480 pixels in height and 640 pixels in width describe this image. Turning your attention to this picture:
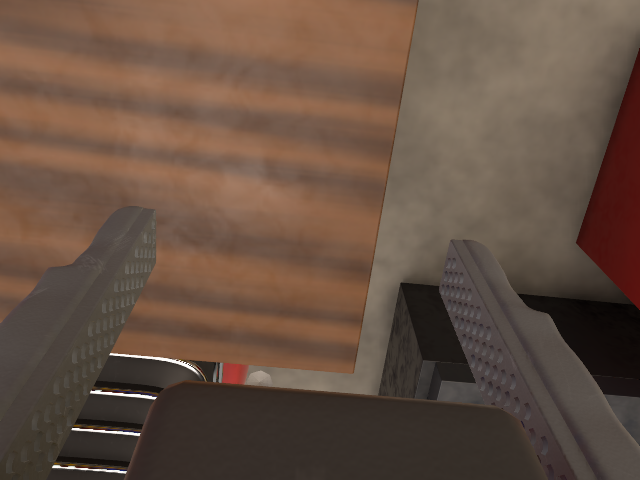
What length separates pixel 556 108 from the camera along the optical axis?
51.06 inches

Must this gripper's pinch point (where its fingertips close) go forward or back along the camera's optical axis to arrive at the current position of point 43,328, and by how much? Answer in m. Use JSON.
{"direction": "back", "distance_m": 0.063}

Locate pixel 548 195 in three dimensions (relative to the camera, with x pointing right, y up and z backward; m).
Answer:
(0.528, 0.103, -1.382)

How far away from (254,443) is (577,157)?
1440 mm

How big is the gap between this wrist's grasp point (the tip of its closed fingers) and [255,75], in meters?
0.29

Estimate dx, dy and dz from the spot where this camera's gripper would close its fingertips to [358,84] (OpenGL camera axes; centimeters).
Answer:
(3.3, 11.5, -26.2)

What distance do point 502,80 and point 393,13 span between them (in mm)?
940

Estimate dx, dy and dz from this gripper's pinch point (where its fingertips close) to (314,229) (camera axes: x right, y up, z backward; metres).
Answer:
(0.000, 0.011, -0.310)

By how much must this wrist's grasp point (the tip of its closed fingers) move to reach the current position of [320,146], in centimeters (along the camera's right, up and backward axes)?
(0.5, 7.3, -28.1)

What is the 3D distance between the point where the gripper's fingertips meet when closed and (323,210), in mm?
304

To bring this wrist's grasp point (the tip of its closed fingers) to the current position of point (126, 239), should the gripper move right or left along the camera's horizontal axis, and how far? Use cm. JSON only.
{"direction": "left", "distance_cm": 4.1}

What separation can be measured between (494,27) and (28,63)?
3.377 ft

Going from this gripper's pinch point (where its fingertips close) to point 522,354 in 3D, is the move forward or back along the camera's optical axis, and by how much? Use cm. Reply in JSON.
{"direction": "back", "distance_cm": 5.1}

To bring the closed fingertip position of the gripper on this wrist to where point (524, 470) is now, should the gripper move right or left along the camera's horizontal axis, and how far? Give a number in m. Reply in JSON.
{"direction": "right", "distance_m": 0.020}

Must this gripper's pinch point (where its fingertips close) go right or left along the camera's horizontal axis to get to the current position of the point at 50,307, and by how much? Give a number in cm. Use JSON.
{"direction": "left", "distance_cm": 4.6}

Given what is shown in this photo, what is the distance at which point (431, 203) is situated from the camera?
4.543 feet

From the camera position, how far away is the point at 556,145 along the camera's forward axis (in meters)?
1.33

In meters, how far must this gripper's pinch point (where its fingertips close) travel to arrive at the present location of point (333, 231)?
0.31

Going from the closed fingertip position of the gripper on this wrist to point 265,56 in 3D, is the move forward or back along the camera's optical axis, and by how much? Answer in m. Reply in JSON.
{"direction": "forward", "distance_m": 0.253}

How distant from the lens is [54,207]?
466 mm
